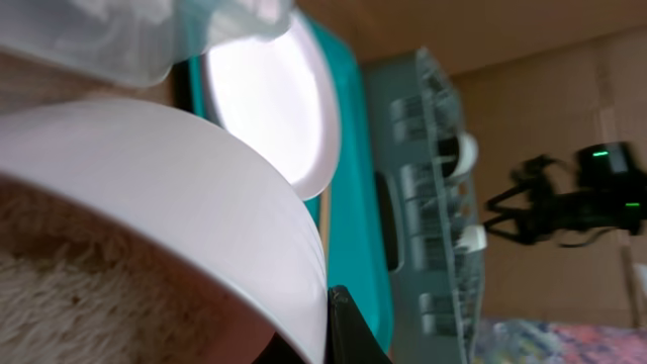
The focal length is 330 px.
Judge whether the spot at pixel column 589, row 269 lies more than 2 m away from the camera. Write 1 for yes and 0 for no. 0
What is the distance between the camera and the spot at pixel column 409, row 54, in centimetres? Depth: 46.7 cm.
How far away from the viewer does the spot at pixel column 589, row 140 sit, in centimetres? 90.9 cm or so.
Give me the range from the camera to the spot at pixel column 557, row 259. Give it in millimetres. Around 961 mm.
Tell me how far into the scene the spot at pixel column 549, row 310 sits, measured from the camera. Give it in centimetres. It's 97.5 cm away.
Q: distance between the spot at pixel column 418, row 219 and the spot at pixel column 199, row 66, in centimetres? Roughly 36.6 cm.
